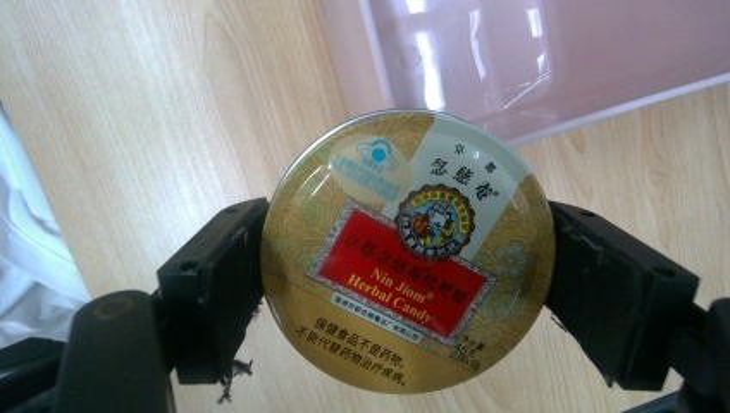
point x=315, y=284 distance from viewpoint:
8.4cm.
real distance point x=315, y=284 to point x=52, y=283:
28.5cm.
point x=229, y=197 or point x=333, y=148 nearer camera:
Point x=333, y=148.
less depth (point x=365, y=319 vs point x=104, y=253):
Point x=365, y=319.
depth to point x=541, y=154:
26.6cm.
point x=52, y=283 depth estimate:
26.8cm.
